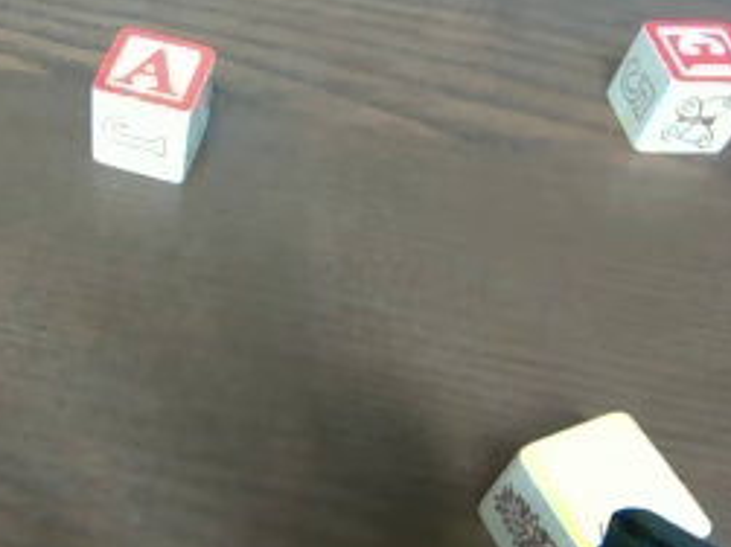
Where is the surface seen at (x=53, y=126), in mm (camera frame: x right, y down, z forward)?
(-98, -46, 286)

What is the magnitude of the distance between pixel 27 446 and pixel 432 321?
115 millimetres

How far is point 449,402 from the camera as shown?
25.8 cm

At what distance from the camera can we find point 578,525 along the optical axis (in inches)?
8.26

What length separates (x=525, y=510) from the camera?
219 mm

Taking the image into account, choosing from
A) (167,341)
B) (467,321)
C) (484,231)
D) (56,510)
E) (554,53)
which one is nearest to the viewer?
(56,510)

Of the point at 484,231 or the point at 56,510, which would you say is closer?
the point at 56,510

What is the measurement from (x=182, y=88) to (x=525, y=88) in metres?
0.132

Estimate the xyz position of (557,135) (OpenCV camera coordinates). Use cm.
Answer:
(6.1, -4.6, 33.1)

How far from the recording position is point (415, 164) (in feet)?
1.014

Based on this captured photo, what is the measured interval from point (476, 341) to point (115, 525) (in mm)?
110

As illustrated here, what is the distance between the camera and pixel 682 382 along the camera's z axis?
280 millimetres

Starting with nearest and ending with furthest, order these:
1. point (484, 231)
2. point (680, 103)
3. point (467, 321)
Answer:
point (467, 321), point (484, 231), point (680, 103)

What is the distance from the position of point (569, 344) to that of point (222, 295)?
95 millimetres

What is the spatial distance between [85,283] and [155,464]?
0.057m

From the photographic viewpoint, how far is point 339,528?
230 mm

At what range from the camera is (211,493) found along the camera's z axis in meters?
0.227

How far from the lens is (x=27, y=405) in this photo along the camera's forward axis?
0.228 m

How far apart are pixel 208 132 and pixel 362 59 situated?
2.66 inches

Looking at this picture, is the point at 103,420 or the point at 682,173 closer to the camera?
the point at 103,420

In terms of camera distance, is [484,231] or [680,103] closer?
[484,231]

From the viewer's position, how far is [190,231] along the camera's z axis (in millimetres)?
273

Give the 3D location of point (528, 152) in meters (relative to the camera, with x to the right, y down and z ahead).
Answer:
(0.050, -0.039, 0.324)
